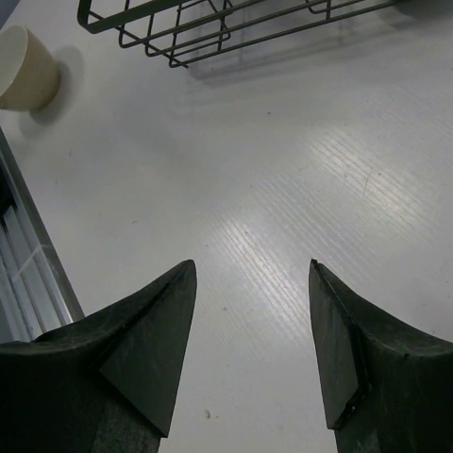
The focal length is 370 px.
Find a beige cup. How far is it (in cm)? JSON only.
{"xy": [18, 77], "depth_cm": 46.3}
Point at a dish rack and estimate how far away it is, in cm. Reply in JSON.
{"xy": [226, 28], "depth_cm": 36.7}
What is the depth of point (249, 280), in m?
0.310
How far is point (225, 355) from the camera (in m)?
0.305
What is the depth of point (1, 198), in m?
0.504
